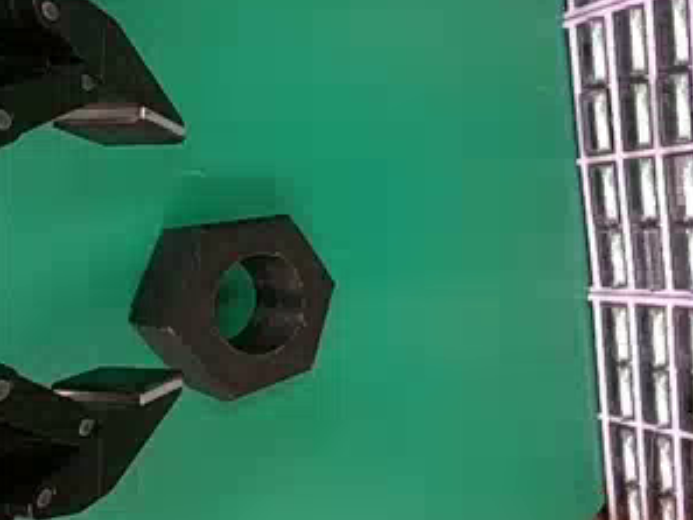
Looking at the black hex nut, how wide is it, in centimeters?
The width of the black hex nut is 9.9 centimeters.
